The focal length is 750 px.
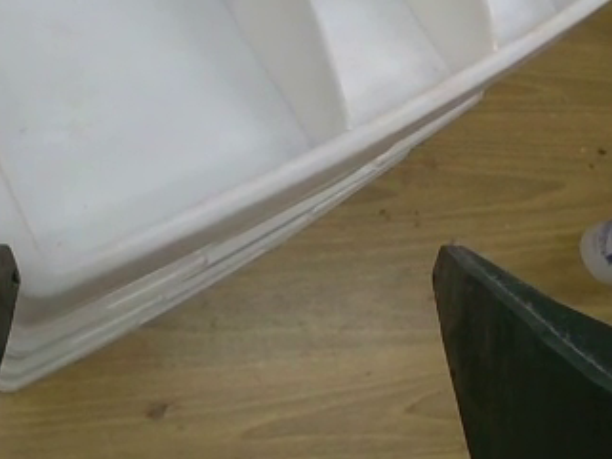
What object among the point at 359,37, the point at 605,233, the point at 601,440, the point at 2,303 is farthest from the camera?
the point at 605,233

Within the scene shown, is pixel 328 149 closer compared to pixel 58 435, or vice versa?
pixel 328 149

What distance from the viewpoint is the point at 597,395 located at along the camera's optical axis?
8.5 centimetres

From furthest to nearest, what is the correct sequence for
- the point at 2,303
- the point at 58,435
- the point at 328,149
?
the point at 58,435, the point at 328,149, the point at 2,303

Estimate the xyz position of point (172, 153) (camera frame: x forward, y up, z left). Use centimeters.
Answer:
(20.6, 2.1, 3.7)

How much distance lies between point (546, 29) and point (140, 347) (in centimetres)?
25.3

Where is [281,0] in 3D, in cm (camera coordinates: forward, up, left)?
(19.6, 6.1, 0.7)

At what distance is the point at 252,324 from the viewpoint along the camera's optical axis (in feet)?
1.361

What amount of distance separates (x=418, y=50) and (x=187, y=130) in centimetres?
8.7

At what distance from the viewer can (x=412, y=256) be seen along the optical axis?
467 mm

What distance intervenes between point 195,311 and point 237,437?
0.224 feet

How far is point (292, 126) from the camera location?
0.221m

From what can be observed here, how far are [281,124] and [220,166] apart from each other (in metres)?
0.023

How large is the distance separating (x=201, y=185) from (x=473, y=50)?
0.331 feet

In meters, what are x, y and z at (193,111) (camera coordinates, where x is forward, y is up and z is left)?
(0.211, 0.034, 0.032)

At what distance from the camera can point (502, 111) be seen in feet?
1.736

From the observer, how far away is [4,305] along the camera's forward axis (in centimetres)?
14.3

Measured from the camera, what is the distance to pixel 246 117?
217mm

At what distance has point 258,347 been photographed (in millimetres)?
412

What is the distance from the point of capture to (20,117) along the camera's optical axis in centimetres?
19.2

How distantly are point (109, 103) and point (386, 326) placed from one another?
279 mm

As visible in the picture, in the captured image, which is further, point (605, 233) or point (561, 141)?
point (561, 141)

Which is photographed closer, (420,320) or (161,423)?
(161,423)
